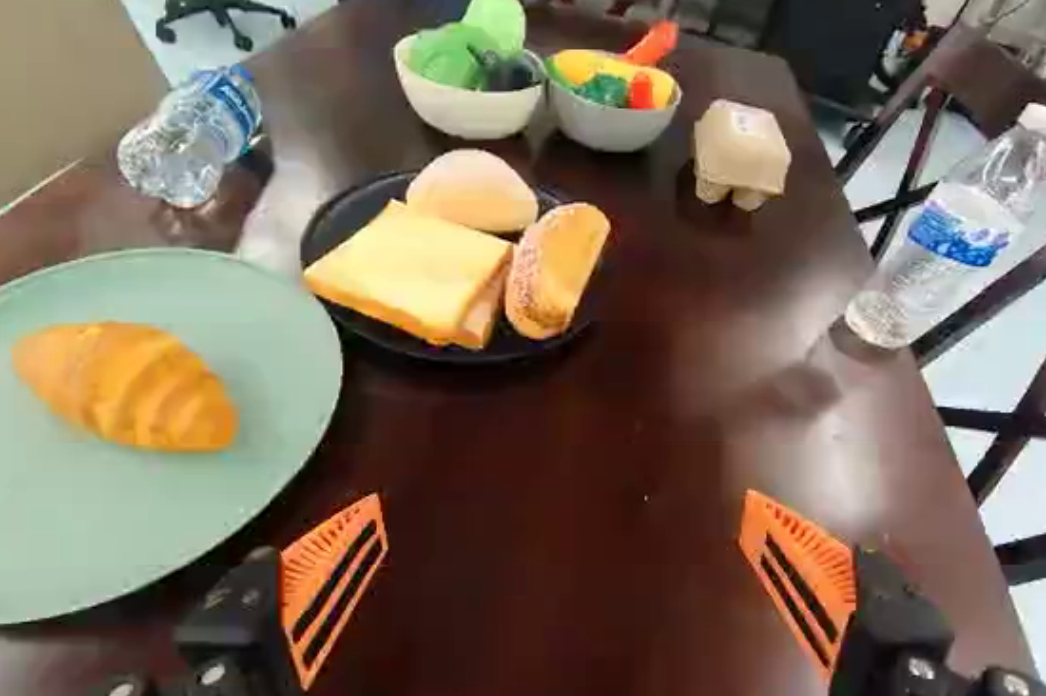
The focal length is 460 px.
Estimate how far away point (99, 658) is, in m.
0.202
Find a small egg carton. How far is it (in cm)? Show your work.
Location: (740, 153)
Edges: (692, 147), (789, 165)
Size in the image = √((789 - 692)² + (165 - 147)²) = 99 px
Real size ≈ 11.0 cm
Depth = focal length × real size / size in the image = 460 × 11.0 / 99 = 51.1 cm
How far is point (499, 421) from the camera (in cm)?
31.1
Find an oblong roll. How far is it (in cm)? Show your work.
Location: (560, 269)
Edges: (514, 250), (588, 285)
Size in the image = √((588 - 514)² + (285 - 250)²) = 82 px
Real size ≈ 6.0 cm
Depth = focal length × real size / size in the image = 460 × 6.0 / 82 = 33.7 cm
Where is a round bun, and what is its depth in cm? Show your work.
Location: (476, 189)
Edges: (420, 173), (537, 206)
Size in the image = √((537 - 420)² + (206 - 173)²) = 122 px
Real size ≈ 10.3 cm
Depth = focal length × real size / size in the image = 460 × 10.3 / 122 = 38.8 cm
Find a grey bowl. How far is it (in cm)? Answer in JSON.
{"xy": [611, 120], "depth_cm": 50.2}
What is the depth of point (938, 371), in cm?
154.5
